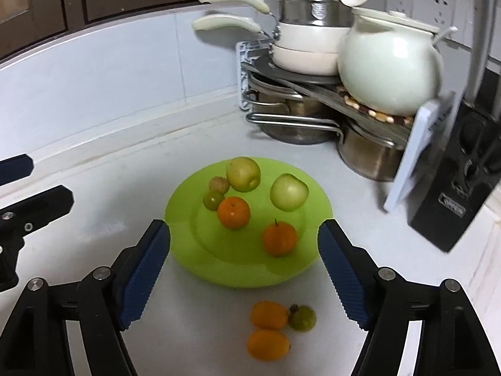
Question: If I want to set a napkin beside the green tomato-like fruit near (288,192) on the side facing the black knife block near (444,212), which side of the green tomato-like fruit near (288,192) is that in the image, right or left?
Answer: Right

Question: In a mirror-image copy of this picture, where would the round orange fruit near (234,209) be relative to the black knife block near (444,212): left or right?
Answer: Right

